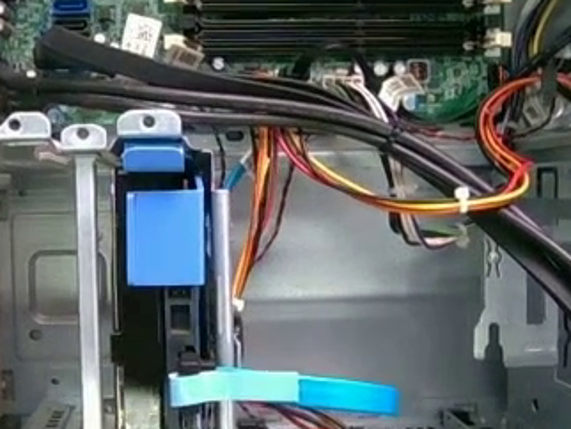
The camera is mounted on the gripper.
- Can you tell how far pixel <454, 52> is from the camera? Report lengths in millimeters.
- Depth: 346 millimeters.
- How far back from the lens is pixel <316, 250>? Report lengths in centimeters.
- It's 35.8 centimeters away.
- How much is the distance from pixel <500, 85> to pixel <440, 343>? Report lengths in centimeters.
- I'd say 13.3 centimeters.
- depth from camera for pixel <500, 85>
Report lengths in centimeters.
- Maybe 32.3 centimeters.
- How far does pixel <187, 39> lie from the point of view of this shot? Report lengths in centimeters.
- 31.7 centimeters or so.
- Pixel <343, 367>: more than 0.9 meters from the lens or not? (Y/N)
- N.
